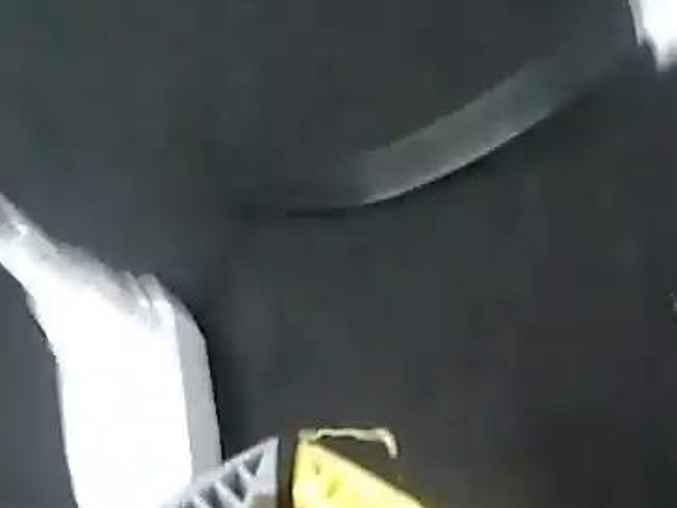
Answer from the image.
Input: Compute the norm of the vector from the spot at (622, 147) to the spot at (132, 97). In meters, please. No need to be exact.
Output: 0.14 m.
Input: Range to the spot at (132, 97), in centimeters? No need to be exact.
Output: 25 cm.
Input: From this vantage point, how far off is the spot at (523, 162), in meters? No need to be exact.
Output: 0.20 m.
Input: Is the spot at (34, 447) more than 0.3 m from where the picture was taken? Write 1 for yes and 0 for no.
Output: 0
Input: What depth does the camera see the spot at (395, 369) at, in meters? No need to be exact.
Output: 0.18 m.
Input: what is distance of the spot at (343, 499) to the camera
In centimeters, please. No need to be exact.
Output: 12 cm.
